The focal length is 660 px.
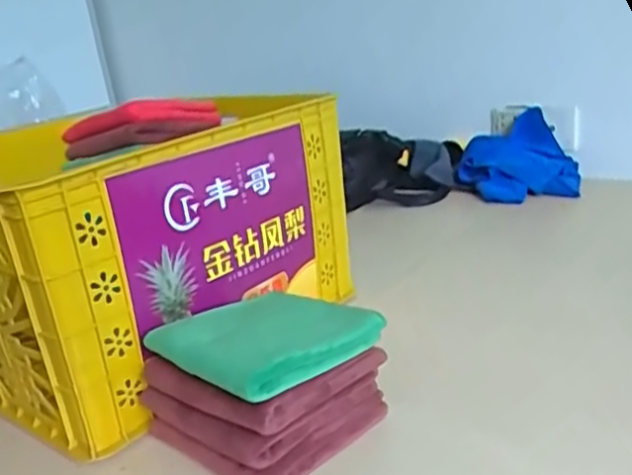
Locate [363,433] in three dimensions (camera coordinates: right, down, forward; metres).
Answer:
(0.047, 0.196, 0.656)

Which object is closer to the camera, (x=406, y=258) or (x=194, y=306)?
(x=194, y=306)

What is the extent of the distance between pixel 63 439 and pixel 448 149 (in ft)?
4.254

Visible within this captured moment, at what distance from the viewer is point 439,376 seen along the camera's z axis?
755 millimetres

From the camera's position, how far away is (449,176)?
1.617 metres

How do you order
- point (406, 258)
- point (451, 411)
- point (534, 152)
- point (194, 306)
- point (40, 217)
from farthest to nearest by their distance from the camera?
point (534, 152) → point (406, 258) → point (194, 306) → point (451, 411) → point (40, 217)

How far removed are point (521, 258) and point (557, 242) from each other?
89mm

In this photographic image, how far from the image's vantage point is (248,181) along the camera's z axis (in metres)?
0.808

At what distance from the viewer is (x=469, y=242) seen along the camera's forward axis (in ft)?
4.298

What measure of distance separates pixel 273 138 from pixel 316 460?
1.379 feet

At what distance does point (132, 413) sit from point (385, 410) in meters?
0.270

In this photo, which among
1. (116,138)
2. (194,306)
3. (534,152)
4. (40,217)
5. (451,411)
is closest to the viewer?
(40,217)

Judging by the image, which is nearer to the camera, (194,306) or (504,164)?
(194,306)

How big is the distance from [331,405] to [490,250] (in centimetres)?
73.8

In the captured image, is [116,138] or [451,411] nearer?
[451,411]

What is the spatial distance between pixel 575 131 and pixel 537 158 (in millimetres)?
147

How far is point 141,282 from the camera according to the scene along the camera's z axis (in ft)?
2.252

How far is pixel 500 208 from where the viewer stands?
1412mm

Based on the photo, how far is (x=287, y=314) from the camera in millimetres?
667

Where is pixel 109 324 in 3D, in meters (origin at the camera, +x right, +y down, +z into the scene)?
(-0.209, 0.087, 0.658)

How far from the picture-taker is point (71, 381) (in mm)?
644

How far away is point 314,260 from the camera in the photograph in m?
0.919

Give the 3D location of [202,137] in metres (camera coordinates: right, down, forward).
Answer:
(-0.131, -0.115, 0.756)
